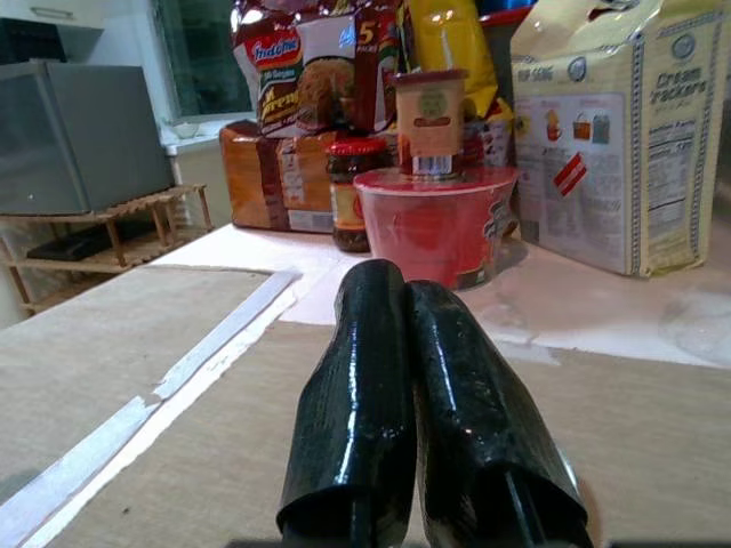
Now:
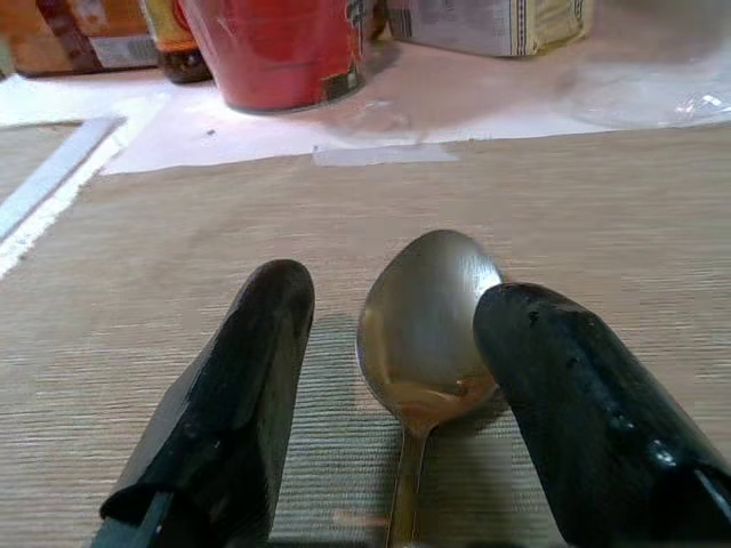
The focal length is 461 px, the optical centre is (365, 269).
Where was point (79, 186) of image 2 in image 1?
[266, 326]
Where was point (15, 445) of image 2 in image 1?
[208, 514]
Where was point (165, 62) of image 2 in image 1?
[338, 235]
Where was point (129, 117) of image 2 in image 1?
[304, 274]
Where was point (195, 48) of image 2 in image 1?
[363, 230]
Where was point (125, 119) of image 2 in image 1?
[301, 275]
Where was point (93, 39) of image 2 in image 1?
[290, 210]
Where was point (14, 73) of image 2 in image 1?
[229, 223]
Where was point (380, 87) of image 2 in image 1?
[504, 284]
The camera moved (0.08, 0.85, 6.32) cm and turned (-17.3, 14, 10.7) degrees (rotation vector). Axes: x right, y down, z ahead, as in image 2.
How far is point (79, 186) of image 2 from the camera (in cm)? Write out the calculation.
Same point in image 1: (266, 326)
Lens distortion: small
Without the rotation = (266, 326) rotated by (17.3, -14, -10.7) degrees = (139, 215)
Disparity in x = 139 - 79 = 60 px
Pixels from centre = 139 - 365 = -226 px
Depth = (focal length * move right - pixels from centre * move ahead) / disparity = (461 * 0.08 - (-226) * 6.32) / 60 = (36.88 - (-1428.32)) / 60 = 1465.2 / 60 = 24.4 cm
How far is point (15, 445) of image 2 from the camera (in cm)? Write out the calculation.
Same point in image 1: (208, 514)
Lens distortion: small
Without the rotation = (208, 514) rotated by (17.3, -14, -10.7) degrees = (134, 405)
Disparity in x = 134 - 15 = 119 px
Pixels from centre = 134 - 365 = -231 px
Depth = (focal length * move right - pixels from centre * move ahead) / disparity = (461 * 0.08 - (-231) * 6.32) / 119 = (36.88 - (-1459.92)) / 119 = 1496.8 / 119 = 12.6 cm
